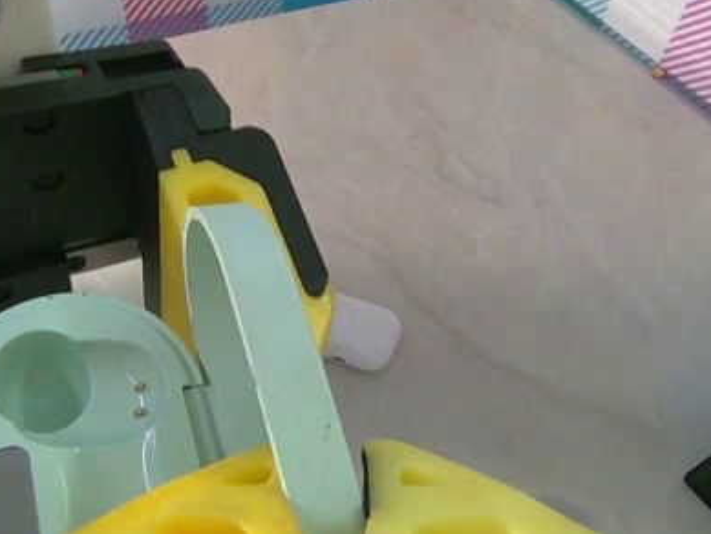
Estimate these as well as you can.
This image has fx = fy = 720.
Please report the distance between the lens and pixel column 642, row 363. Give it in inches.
~19 inches.

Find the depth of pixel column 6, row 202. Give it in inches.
~6 inches.

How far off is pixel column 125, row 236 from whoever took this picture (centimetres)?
~17 centimetres.

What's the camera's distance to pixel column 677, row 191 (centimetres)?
~59 centimetres.

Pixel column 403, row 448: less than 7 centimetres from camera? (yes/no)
No.

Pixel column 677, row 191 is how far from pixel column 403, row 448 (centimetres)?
~57 centimetres.

